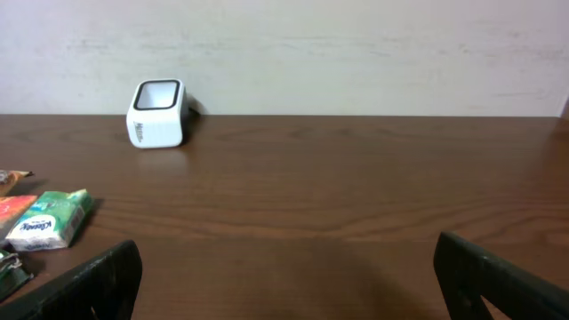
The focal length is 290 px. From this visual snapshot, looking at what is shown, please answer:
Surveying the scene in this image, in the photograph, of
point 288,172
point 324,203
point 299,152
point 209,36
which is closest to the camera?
point 324,203

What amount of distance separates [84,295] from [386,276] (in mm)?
269

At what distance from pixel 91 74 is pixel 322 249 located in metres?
0.578

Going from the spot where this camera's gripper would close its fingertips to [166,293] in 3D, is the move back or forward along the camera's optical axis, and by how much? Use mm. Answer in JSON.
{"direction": "forward", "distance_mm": 171}

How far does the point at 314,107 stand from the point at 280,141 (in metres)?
0.135

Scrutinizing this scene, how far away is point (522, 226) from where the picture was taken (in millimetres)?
330

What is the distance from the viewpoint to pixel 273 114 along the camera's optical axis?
613 millimetres

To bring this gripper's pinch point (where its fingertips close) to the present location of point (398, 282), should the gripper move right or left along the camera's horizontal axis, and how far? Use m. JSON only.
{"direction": "right", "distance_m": 0.111}

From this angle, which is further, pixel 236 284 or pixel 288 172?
pixel 288 172

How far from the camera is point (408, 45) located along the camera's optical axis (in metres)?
0.533

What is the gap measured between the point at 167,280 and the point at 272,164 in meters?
0.229

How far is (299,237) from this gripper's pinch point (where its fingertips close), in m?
0.233

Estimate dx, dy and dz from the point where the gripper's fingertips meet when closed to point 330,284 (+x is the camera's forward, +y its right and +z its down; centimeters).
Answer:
(17.7, 4.6, 8.3)

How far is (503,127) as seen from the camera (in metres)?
0.554

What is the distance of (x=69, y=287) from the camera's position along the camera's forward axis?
2.61 inches

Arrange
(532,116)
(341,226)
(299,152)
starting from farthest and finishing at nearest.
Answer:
(532,116)
(299,152)
(341,226)

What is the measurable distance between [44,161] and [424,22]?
2.279ft

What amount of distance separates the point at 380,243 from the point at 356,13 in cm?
40.1

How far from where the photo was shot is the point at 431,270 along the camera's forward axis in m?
0.282

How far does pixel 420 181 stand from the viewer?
40.7cm

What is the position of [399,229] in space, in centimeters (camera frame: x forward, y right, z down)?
(32.9, 13.5, 8.1)

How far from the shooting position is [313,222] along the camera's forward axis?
342mm

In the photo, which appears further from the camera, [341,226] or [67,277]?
[341,226]

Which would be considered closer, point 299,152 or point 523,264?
point 523,264

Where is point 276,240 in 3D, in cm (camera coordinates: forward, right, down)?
(31.8, -0.5, 9.0)

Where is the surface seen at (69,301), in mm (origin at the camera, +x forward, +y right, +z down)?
(64, -47, 32)

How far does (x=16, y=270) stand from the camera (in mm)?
269
